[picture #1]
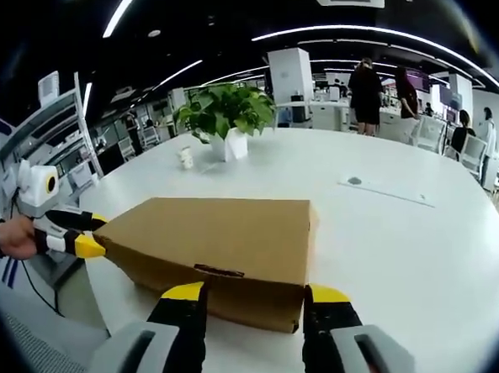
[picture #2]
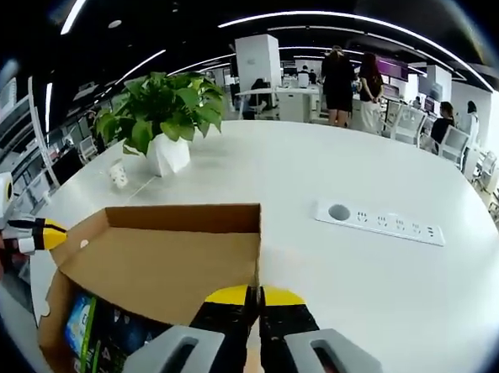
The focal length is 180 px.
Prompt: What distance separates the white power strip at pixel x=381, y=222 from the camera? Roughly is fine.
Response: 25 cm

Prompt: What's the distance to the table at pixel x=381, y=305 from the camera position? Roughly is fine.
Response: 14 cm

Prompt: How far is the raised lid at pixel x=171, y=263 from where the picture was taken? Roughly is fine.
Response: 18 cm

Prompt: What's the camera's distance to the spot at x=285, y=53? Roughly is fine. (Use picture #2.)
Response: 472 cm

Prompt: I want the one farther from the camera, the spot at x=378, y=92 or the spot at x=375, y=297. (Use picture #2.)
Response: the spot at x=378, y=92

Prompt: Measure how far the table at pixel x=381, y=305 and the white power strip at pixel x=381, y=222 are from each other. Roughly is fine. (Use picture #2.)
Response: 16 cm

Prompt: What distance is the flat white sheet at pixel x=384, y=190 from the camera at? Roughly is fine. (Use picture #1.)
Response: 36 cm

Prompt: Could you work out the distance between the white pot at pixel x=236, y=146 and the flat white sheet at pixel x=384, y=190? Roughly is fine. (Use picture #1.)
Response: 52 cm

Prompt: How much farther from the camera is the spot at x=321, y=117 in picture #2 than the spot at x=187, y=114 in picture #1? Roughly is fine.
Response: 190 cm

